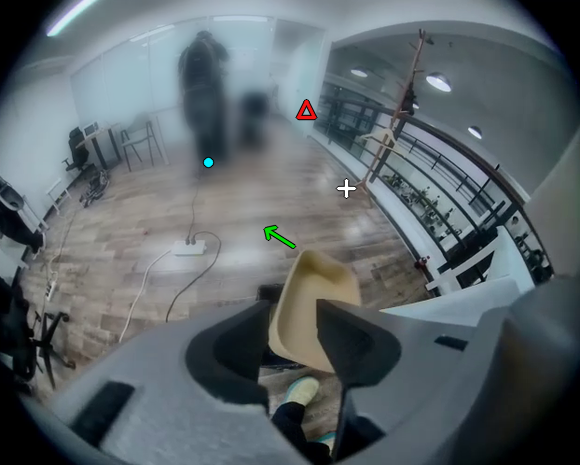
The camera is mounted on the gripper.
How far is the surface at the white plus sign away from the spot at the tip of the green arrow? 1.10 m.
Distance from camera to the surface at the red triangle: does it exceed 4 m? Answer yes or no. No.
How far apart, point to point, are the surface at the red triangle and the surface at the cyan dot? 2.38 m.
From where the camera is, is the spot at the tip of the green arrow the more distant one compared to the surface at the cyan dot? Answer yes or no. No.
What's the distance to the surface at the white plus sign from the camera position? 1.53 m.
